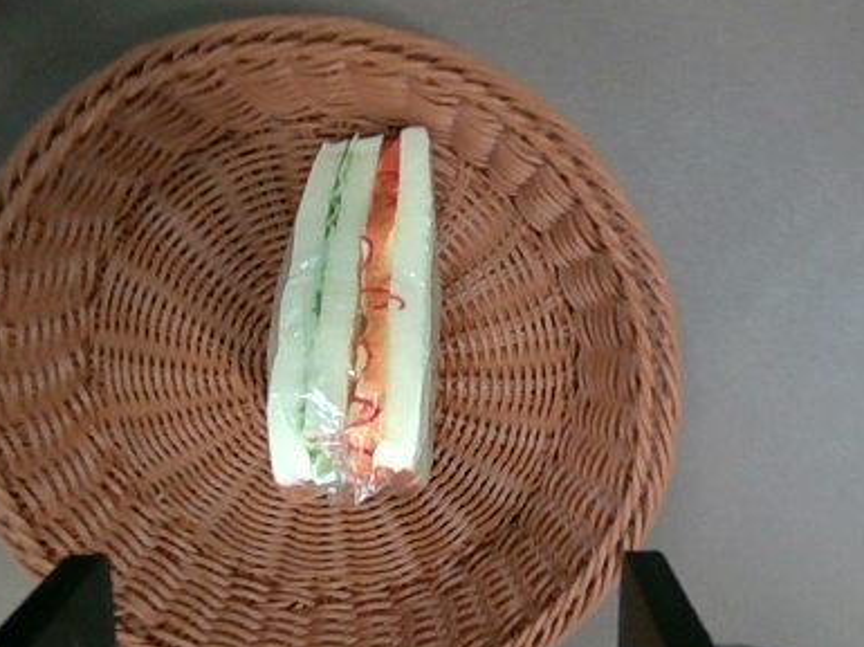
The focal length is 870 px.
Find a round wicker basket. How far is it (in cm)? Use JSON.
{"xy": [93, 412], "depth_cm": 40.0}
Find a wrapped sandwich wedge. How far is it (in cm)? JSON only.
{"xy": [353, 313], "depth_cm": 29.6}
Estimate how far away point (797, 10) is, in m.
0.37
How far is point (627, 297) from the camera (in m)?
0.34
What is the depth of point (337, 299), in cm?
30.0
